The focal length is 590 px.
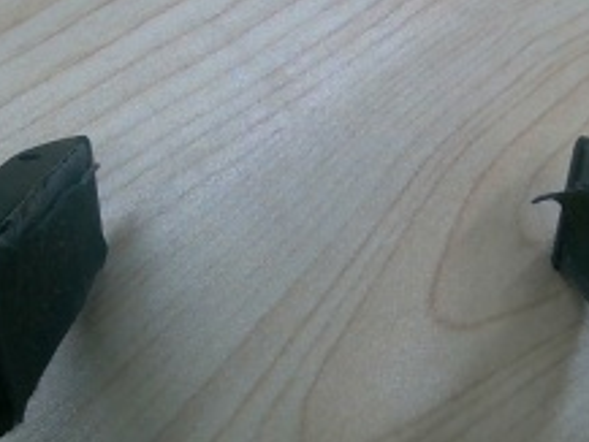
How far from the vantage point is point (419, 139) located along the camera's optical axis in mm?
112

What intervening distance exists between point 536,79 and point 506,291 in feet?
0.148

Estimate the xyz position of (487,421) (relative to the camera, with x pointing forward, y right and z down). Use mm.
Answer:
(93, 30, 31)

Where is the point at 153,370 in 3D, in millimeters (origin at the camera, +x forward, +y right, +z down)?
(95, -23, 24)

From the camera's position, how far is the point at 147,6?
122 millimetres

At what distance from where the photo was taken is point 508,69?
118mm

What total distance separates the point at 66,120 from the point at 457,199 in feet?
0.246

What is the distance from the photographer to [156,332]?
0.097m

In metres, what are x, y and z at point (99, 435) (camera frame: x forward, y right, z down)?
(0.092, -0.030, 0.033)

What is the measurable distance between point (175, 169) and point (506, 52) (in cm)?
7.1

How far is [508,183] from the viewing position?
0.108m

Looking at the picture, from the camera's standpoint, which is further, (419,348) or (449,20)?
(449,20)

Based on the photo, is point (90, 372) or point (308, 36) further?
point (308, 36)

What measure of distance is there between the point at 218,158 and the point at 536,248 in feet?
0.193

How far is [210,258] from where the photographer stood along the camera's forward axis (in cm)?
10.2

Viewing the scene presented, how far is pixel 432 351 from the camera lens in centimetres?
9.7

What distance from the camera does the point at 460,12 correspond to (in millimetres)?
124

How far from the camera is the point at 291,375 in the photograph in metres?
0.095

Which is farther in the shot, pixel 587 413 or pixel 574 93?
pixel 574 93

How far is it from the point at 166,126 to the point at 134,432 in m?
0.054

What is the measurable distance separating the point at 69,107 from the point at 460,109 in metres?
0.076
